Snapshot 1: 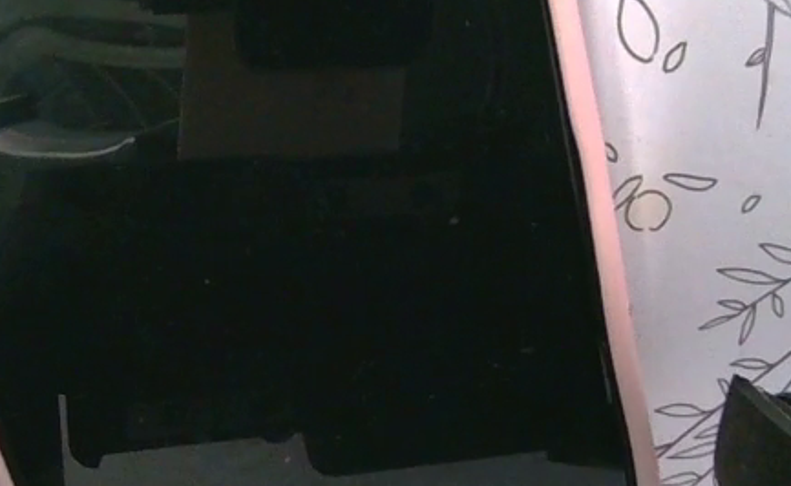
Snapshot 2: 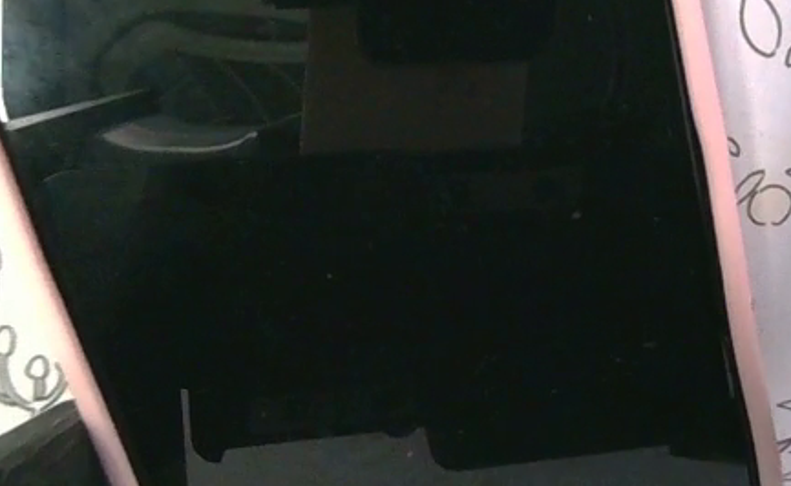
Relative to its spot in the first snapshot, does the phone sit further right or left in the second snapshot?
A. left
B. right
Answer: B.
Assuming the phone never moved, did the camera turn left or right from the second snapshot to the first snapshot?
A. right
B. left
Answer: A.
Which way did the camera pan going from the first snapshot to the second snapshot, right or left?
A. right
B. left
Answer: B.
